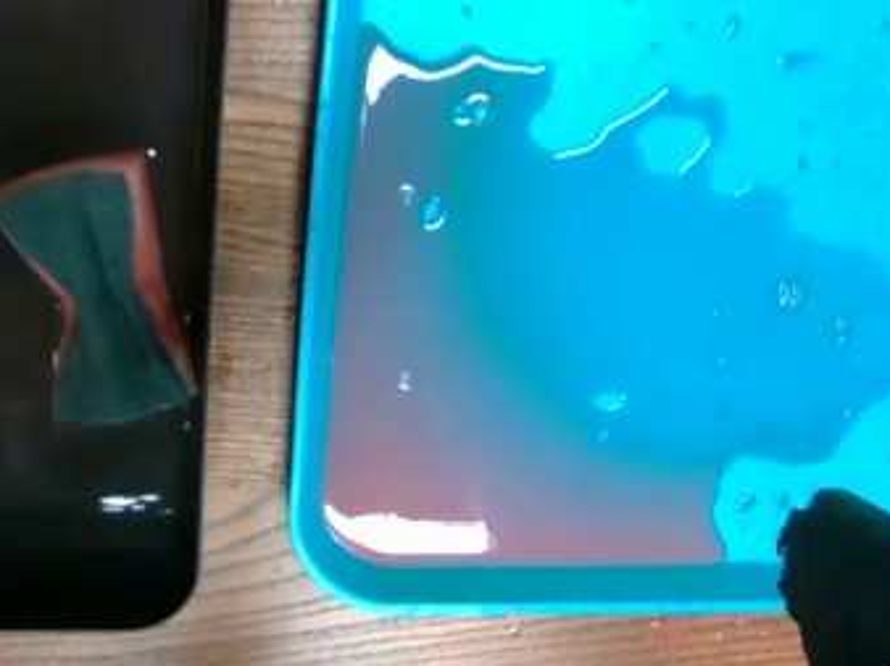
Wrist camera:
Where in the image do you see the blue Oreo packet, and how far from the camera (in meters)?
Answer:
I don't see a blue Oreo packet.
How far must you still advance to be level with the pinkish puddle at (430, 459) in meters? Tell me briefly.
Answer:
The pinkish puddle at (430, 459): 0.207m.
